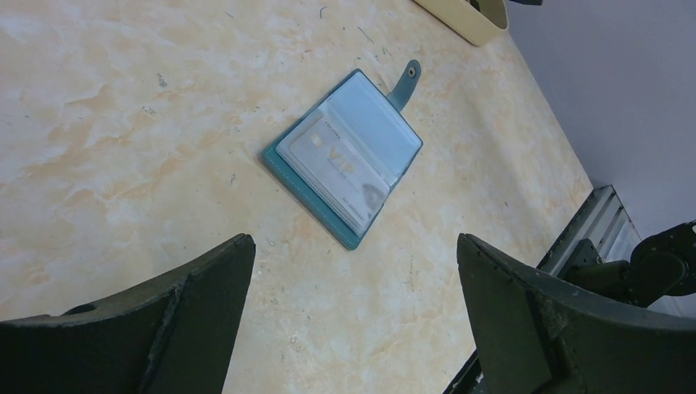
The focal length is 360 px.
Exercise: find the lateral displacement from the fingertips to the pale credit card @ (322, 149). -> About 2.5 cm left, I think.
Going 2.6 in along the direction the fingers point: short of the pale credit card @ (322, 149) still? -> yes
